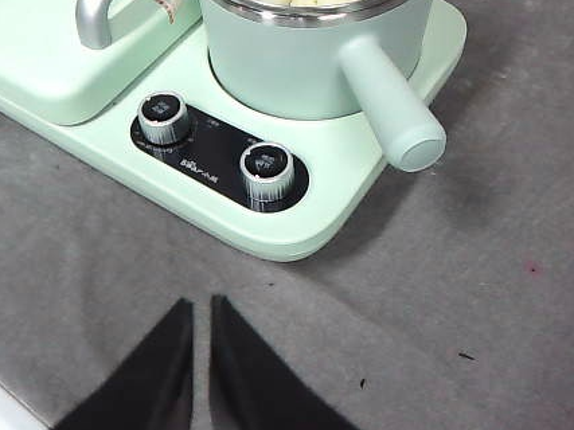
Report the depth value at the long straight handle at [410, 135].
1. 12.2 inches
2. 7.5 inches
1. 12.2 inches

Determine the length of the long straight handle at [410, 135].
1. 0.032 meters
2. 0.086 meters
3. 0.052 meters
2. 0.086 meters

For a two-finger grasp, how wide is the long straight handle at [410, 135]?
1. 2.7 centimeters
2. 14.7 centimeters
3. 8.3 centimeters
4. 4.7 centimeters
1. 2.7 centimeters

